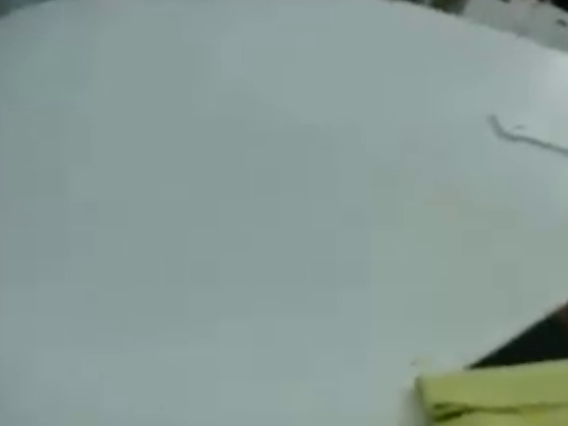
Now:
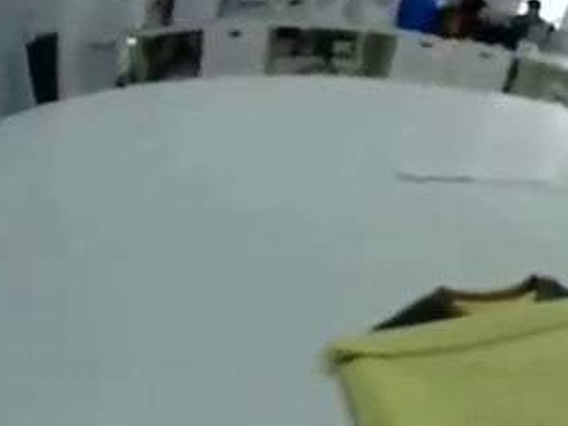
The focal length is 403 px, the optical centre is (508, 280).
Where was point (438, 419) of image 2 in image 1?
out of view
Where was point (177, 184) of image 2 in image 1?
[209, 91]
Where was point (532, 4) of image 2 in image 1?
out of view
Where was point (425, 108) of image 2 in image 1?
[519, 61]
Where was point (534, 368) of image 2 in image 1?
out of view
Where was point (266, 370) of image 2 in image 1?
[319, 414]
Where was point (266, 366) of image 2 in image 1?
[319, 407]
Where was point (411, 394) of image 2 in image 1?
out of view
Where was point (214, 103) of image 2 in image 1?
[274, 7]
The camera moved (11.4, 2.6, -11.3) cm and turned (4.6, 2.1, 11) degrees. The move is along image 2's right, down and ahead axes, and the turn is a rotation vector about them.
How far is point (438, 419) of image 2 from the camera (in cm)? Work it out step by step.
In image 1: out of view, so can't triangulate
Depth ≈ 30.7 cm
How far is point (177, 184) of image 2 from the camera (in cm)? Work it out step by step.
In image 1: (209, 91)
Lens distortion: too large to triangulate
Depth ≈ 41.2 cm
